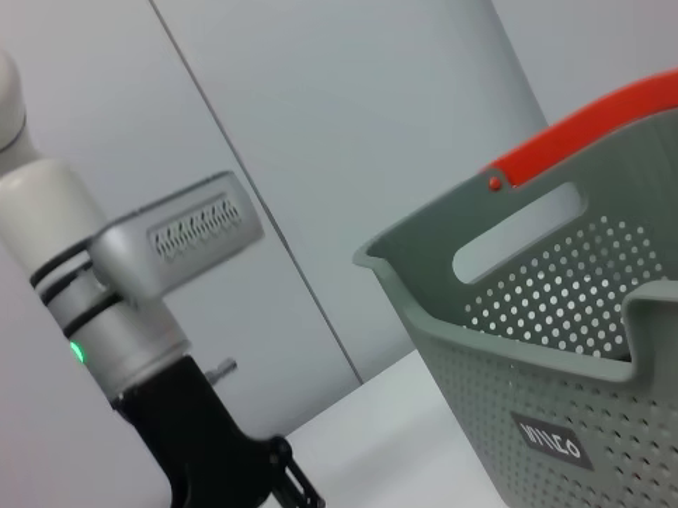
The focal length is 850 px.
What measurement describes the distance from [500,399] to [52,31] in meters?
0.585

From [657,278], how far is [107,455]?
544mm

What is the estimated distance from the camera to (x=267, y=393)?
2.926ft

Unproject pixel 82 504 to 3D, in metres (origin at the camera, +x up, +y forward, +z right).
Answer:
(-0.245, 0.846, -0.251)

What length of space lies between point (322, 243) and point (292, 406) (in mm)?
175

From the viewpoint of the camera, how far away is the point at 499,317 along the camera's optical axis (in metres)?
0.602

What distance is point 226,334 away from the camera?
2.869 feet

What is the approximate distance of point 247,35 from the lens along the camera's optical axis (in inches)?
33.98

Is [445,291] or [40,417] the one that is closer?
[445,291]

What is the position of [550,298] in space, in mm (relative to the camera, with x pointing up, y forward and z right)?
(-32, 614, 153)

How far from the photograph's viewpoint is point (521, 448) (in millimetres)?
449

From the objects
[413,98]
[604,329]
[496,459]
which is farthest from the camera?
[413,98]

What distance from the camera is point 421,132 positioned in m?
0.927

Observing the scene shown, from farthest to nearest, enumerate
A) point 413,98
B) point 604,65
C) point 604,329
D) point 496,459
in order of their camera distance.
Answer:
point 413,98
point 604,65
point 604,329
point 496,459

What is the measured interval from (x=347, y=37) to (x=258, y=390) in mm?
383

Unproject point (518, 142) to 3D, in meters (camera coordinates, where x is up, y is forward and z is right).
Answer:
(0.127, 0.963, 0.204)

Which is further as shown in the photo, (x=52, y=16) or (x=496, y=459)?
(x=52, y=16)

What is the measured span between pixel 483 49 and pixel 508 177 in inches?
15.03

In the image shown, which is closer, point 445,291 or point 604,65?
point 445,291

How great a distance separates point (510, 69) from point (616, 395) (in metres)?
0.677

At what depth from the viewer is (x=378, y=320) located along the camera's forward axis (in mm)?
924

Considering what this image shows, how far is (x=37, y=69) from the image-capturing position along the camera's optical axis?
0.805m

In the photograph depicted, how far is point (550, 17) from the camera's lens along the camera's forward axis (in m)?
0.809
